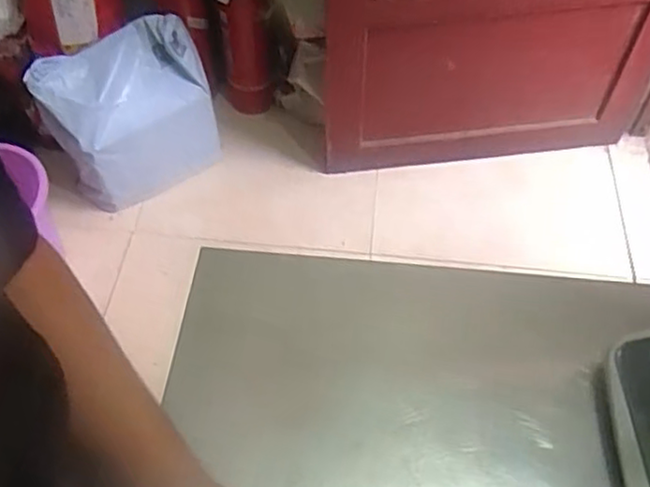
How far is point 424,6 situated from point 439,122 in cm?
34.3

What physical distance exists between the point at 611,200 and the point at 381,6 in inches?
31.70

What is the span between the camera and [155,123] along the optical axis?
1650mm

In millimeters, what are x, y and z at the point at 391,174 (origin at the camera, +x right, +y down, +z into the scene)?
(170, -180, 1754)

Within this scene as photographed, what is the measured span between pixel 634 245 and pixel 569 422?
1264 millimetres

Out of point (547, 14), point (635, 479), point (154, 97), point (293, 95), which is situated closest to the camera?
point (635, 479)

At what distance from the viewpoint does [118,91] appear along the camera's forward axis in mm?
1450

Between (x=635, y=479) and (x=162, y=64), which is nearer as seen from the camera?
(x=635, y=479)

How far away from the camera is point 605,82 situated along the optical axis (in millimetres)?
1617

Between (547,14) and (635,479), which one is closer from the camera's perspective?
(635,479)

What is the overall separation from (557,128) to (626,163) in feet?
0.664

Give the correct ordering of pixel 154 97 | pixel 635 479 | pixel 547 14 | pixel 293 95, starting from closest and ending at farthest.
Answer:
1. pixel 635 479
2. pixel 547 14
3. pixel 154 97
4. pixel 293 95

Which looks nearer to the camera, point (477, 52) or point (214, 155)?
point (477, 52)

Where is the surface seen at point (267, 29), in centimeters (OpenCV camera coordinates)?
(-14.0, -52.0, 160.3)

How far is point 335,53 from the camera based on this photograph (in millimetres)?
1519

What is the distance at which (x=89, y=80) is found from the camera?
144.2cm

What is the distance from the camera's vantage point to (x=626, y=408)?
0.567 meters

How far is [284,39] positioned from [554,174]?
30.29 inches

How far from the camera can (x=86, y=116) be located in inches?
56.61

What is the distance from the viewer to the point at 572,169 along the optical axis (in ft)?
5.755

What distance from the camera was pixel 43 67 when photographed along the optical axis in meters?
1.427

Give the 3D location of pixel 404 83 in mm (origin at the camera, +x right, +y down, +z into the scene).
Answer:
(182, -369, 1551)

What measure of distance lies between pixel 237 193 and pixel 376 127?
0.411m
